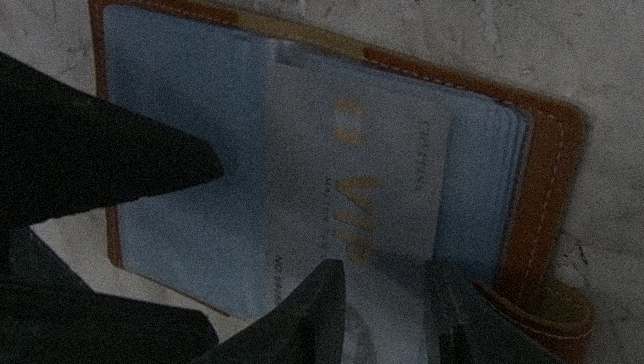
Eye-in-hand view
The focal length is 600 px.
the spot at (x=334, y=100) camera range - 6.0 inches.
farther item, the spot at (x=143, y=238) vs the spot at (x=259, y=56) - The spot at (x=143, y=238).
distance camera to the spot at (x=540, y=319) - 5.3 inches.
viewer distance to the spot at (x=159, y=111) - 7.8 inches.
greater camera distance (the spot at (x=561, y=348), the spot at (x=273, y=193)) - The spot at (x=273, y=193).
